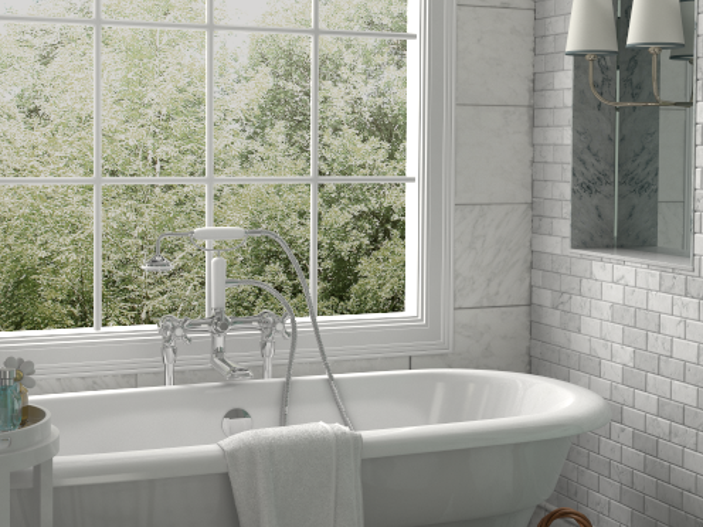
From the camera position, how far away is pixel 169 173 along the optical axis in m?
9.39

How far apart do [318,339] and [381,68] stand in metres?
6.04

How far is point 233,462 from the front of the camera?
319 centimetres

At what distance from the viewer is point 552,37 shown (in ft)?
14.9

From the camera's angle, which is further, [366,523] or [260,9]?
[260,9]

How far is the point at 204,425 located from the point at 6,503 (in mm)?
1325

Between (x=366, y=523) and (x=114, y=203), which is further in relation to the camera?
(x=114, y=203)

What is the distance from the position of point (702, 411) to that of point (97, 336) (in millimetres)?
1940

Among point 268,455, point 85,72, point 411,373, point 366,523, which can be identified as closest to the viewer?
point 268,455

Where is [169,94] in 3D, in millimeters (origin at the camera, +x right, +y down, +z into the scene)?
(-1358, -1264, 9325)

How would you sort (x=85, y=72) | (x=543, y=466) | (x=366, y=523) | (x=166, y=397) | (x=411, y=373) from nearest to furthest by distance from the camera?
(x=366, y=523) < (x=543, y=466) < (x=166, y=397) < (x=411, y=373) < (x=85, y=72)

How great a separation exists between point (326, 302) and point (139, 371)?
576 cm

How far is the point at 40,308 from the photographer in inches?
359

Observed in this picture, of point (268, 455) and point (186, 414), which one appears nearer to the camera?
point (268, 455)

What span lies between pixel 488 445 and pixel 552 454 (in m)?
0.31

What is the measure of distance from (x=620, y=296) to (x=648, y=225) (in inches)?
12.2

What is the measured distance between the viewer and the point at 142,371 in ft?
13.8

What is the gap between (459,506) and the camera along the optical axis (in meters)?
3.56

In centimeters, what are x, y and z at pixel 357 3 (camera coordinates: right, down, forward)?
(5, -205, 982)

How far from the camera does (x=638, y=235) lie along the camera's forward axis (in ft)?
14.5

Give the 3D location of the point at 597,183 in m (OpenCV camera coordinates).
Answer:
(0.89, -0.29, 4.50)

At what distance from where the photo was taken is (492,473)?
11.7 ft

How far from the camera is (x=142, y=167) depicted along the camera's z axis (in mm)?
9306
